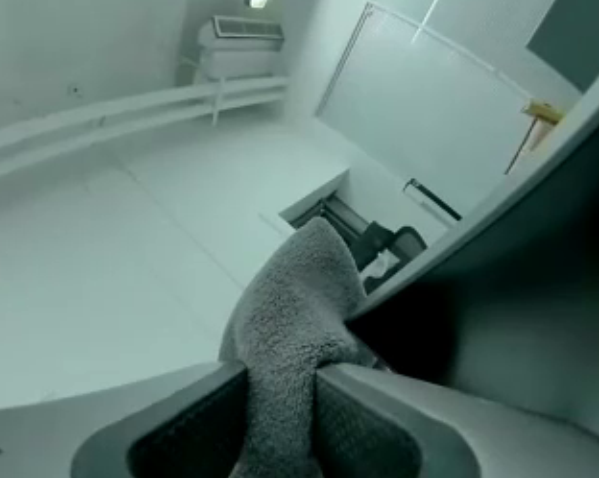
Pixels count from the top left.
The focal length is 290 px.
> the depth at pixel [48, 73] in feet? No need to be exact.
roughly 5 ft
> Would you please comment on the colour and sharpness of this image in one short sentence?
The image has a cool greenish tint and looks somewhat soft, with washed-out pale areas.
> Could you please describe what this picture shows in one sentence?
A gripper's two dark-padded jaws hold a grey fluffy cloth beside the edge of a panel or surface, with a pale floor, wall pipes and a large whitish board in the room beyond.
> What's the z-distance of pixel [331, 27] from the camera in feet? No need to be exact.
roughly 7 ft
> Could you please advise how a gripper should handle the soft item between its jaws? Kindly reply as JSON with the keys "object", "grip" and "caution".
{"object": "grey fluffy cloth", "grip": "keep the jaws closed firmly enough that the fabric does not slip", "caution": "move slowly so the loose end does not snag on the nearby edge"}
